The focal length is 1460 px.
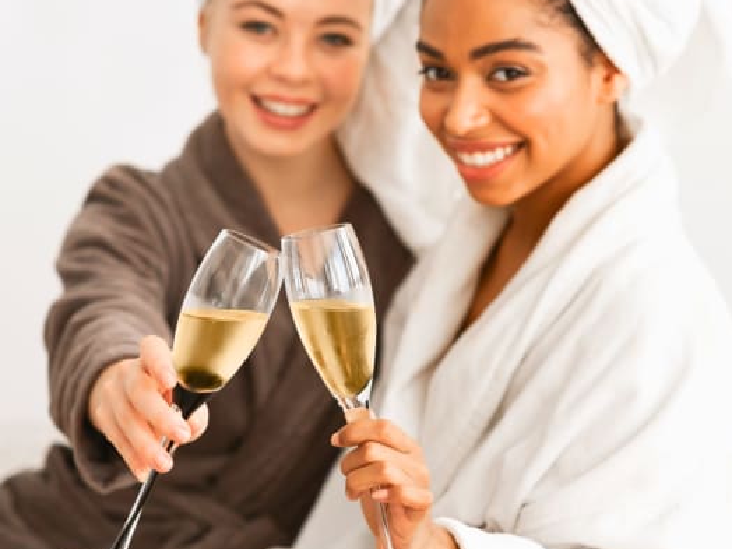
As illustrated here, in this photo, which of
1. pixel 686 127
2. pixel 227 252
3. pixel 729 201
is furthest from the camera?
pixel 729 201

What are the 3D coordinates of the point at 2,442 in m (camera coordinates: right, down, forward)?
(-0.81, 0.37, 3.23)

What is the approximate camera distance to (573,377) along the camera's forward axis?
1832 mm

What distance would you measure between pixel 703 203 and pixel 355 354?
2.22m

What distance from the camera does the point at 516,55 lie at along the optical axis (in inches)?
74.4

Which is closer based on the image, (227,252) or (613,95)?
(227,252)

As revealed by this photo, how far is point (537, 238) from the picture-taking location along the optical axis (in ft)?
6.92

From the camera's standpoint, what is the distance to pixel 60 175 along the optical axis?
3.83m

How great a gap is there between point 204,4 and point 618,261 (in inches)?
34.0

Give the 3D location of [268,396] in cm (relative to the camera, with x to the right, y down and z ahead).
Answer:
(-15, 19, 232)

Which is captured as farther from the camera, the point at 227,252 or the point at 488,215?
the point at 488,215

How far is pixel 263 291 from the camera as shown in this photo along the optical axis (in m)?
1.56

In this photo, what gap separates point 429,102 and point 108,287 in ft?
1.75

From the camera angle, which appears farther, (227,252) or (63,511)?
(63,511)

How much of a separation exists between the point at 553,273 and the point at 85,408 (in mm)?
634

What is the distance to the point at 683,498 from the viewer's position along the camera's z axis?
1.77 m

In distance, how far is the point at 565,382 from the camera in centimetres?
186

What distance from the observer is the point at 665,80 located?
2182 millimetres

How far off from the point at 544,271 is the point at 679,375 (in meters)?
0.25

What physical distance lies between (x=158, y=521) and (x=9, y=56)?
72.5 inches

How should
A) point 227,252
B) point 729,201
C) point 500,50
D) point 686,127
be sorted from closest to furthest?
1. point 227,252
2. point 500,50
3. point 686,127
4. point 729,201

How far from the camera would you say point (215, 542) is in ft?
7.30

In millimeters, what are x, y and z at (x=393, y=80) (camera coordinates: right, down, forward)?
(45, -320, 2400)
